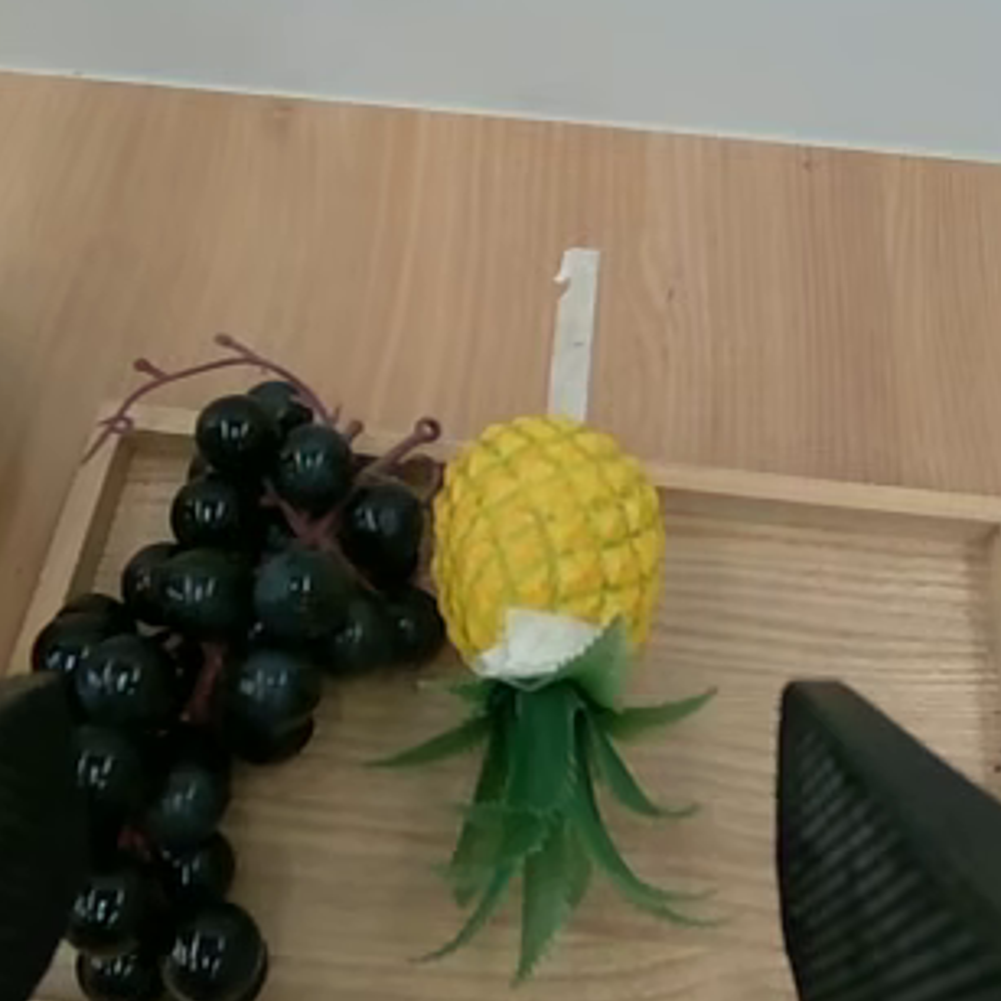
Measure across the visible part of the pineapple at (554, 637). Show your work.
Physical size ≈ 12.6 cm
Edge pixels: (535, 964), (567, 420)
Size in pixels = √((567 − 535)² + (964 − 420)²) = 545 px
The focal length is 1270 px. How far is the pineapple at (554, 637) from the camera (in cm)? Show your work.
Depth = focal length × physical size ÷ size in pixels = 1270 × 12.6 ÷ 545 = 29.4 cm
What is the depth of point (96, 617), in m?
0.294
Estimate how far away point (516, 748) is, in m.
0.281
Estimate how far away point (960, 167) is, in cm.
45.3
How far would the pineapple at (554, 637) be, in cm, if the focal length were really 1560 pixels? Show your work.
Depth = focal length × physical size ÷ size in pixels = 1560 × 12.6 ÷ 545 = 36.1 cm
